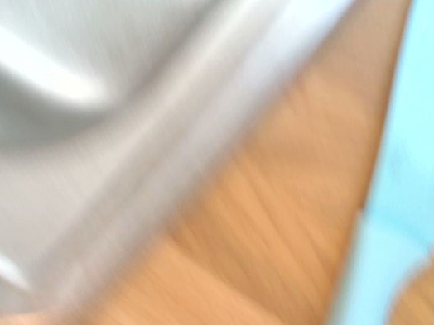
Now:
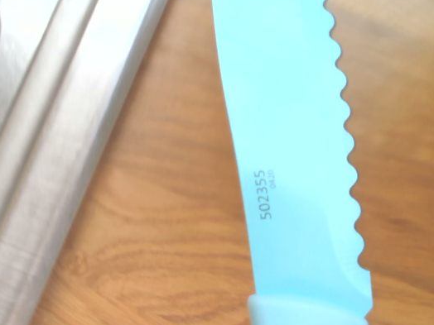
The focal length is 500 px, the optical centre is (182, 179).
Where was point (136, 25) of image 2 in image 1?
out of view
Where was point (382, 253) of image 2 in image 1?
out of view
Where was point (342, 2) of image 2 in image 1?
out of view
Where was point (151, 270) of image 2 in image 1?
[309, 150]
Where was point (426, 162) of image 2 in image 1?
out of view
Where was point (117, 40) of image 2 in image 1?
out of view
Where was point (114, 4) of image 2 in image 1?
out of view
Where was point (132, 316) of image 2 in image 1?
[277, 187]
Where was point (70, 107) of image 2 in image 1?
out of view
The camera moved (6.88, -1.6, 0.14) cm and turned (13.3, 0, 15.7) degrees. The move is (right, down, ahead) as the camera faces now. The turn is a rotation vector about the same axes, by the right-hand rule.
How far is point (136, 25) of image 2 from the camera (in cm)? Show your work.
Match in image 1: out of view, so can't triangulate
Depth by eye ~ 21.2 cm
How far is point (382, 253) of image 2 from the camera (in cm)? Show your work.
Match in image 1: out of view, so can't triangulate
Depth by eye ~ 21.2 cm
